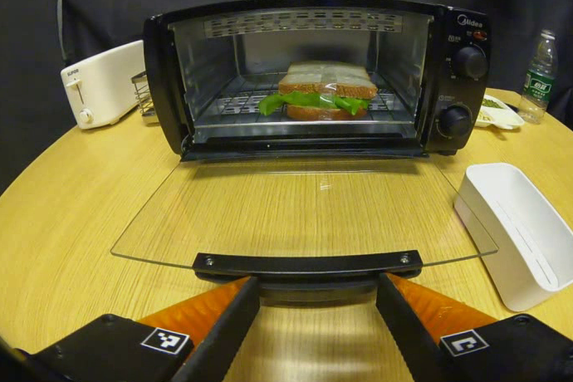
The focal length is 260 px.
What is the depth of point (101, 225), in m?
0.194
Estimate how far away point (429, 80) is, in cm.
22.2
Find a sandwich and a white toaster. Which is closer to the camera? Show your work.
Sandwich: pixel (329, 89), depth ≈ 24.2 cm
White toaster: pixel (111, 89), depth ≈ 34.9 cm
Depths: 24.2 < 34.9
Closer: sandwich
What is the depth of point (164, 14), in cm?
16.1
